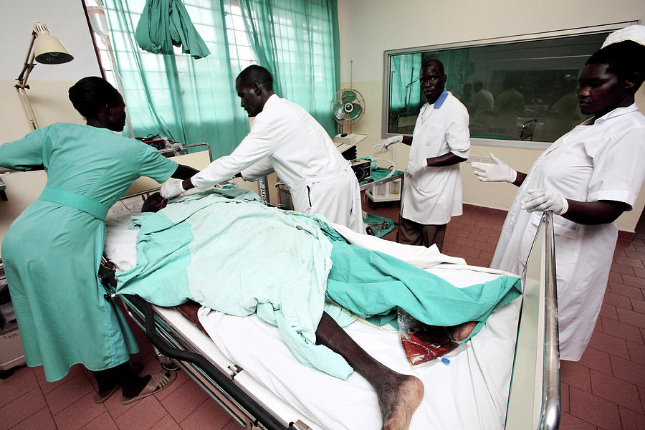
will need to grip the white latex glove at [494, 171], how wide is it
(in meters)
~0.091 m

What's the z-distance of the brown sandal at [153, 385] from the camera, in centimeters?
~136.5 cm

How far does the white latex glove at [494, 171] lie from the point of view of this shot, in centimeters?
~131.7 cm

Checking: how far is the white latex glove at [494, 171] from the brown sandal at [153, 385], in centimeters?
~151.0 cm

